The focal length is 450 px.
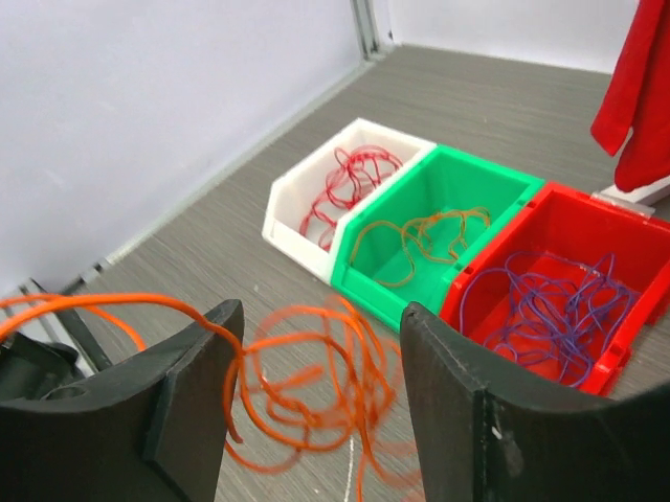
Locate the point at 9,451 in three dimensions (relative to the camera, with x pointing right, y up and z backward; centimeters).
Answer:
(-3.3, -2.0, -4.5)

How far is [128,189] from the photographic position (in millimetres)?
686

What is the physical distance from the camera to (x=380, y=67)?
0.796 meters

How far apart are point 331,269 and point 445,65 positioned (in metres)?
0.473

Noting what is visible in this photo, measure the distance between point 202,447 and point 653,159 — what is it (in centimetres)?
36.7

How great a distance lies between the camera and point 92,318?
55.4 cm

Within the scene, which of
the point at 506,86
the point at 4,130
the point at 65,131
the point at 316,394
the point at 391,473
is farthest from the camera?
the point at 506,86

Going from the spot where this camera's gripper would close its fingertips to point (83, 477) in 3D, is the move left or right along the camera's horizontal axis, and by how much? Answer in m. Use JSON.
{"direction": "left", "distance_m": 0.026}

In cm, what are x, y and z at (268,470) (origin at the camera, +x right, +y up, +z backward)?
(-5.5, -18.3, -37.2)

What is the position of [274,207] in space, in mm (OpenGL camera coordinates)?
(-68, 49, -511)

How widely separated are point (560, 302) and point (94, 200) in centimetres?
61.9

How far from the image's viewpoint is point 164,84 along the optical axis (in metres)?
0.660

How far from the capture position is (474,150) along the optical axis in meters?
0.581

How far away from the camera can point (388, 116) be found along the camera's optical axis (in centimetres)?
68.3

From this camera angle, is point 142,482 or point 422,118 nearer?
point 142,482

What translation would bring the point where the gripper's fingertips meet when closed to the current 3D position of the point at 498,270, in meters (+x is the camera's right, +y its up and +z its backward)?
(0.137, 0.004, -0.217)

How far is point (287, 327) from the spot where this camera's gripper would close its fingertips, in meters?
0.326

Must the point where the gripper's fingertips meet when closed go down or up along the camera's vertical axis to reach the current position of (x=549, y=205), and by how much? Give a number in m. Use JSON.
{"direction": "up", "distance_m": 0.060}

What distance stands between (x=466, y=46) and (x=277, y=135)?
0.350m

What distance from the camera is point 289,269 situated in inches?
20.58

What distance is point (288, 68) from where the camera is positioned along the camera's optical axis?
0.802m

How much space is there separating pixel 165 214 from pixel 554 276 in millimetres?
556

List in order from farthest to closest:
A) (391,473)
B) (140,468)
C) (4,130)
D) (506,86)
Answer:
(506,86), (4,130), (391,473), (140,468)

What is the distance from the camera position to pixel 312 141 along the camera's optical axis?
2.277 ft

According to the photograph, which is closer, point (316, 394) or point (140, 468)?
point (140, 468)

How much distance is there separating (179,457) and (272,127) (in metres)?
0.794

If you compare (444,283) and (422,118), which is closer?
(444,283)
